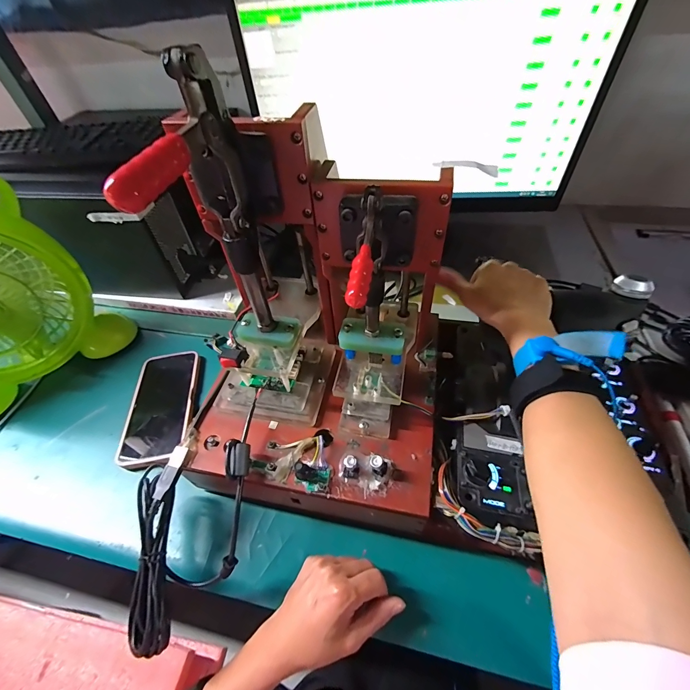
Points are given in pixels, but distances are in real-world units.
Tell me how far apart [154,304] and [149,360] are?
133 mm

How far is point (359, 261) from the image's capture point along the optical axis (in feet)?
0.68

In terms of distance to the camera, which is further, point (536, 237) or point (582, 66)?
point (536, 237)

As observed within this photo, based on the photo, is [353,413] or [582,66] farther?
[582,66]

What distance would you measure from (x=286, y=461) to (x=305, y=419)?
45 mm

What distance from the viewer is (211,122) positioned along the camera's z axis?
0.20m

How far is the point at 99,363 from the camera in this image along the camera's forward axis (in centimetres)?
53.2

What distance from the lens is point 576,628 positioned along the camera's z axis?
16.1cm

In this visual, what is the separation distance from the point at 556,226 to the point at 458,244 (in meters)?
0.19

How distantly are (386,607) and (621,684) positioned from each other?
184 mm

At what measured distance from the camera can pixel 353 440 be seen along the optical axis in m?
0.33

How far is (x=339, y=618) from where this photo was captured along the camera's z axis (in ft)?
0.86

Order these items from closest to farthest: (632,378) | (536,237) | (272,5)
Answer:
(632,378) < (272,5) < (536,237)

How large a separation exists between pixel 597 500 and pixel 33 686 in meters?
0.65

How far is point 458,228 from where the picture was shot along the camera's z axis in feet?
2.23

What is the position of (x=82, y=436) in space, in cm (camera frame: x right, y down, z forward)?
(-35.3, 12.3, 45.0)

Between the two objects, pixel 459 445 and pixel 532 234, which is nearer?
pixel 459 445

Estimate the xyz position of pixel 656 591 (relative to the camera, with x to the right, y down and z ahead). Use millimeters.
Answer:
(136, 107, 145)

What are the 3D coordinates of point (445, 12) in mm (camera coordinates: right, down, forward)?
(125, -413, 416)

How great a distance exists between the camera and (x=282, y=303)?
381mm

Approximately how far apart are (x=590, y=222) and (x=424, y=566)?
2.317ft

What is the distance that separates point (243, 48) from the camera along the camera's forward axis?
457 mm

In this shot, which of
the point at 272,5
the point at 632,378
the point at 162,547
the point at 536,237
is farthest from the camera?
the point at 536,237
